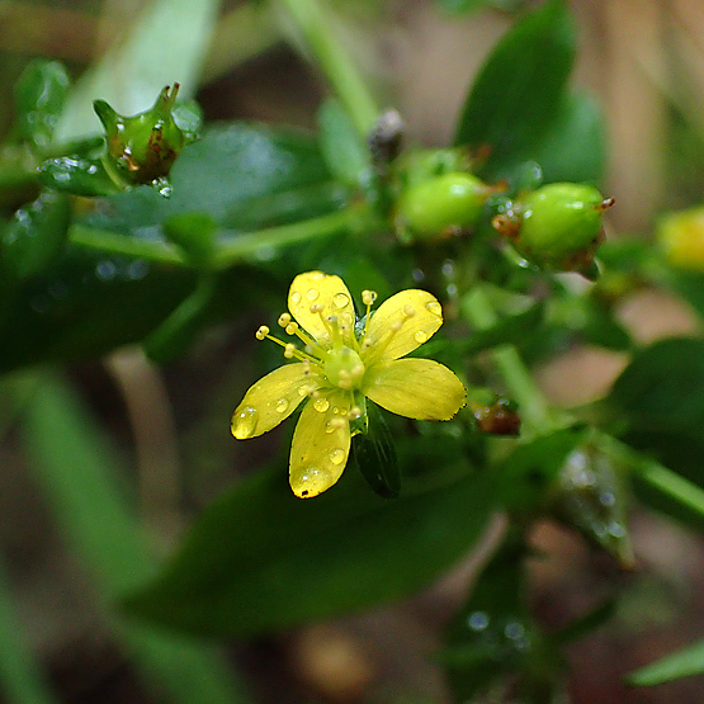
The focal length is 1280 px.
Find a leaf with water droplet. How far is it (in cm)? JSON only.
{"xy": [311, 553], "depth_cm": 7.8}
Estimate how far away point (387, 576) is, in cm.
7.9
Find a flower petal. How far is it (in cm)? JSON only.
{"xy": [320, 445], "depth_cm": 5.7}
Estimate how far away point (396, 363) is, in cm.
5.8
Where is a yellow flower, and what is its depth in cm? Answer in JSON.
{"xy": [346, 376], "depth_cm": 5.8}
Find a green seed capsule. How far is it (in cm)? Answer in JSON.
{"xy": [143, 138], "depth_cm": 5.9}
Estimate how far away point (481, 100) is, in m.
0.077
